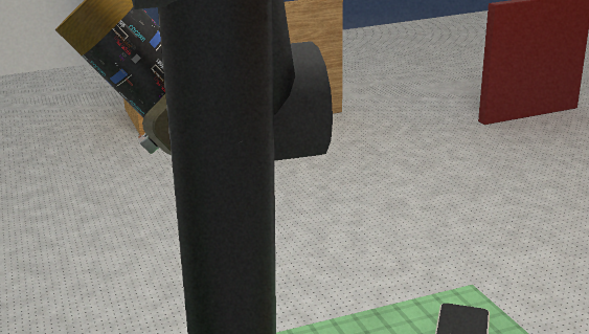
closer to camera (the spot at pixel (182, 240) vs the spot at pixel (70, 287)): The spot at pixel (182, 240).
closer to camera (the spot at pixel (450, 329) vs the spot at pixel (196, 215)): The spot at pixel (196, 215).
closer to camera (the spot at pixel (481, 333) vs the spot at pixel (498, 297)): The spot at pixel (481, 333).
